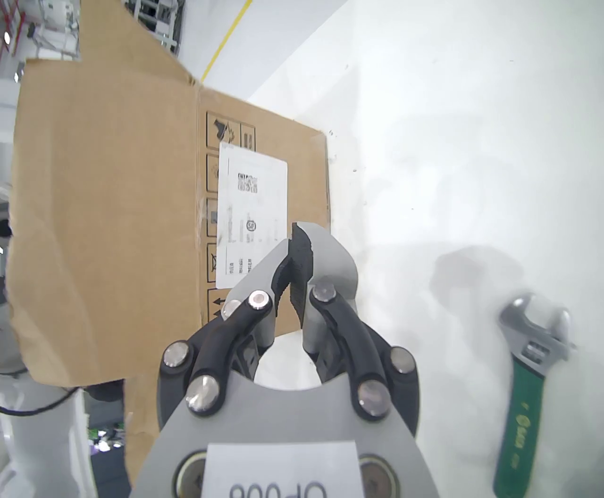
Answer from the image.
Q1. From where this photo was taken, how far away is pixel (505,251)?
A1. In this image, the depth of pixel (505,251) is roughly 5.7 in.

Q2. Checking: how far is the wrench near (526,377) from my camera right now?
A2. As far as I can tell, the wrench near (526,377) is 5.0 in from the camera.

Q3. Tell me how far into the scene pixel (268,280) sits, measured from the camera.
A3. The distance from the camera to pixel (268,280) is 3.8 in.

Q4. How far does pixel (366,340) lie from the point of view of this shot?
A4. Along the camera's viewing axis, pixel (366,340) is 2.7 in out.

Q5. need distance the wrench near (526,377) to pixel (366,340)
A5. distance from the wrench near (526,377) to pixel (366,340) is roughly 6.0 in

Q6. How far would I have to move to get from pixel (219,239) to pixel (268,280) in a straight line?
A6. As the crow flies, pixel (219,239) to pixel (268,280) is 4.3 in.

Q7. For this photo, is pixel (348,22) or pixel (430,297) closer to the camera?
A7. Of pixel (348,22) and pixel (430,297), the shallower in depth is pixel (430,297).

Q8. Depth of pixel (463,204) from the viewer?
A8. Measured from the camera, pixel (463,204) is 6.5 in away.

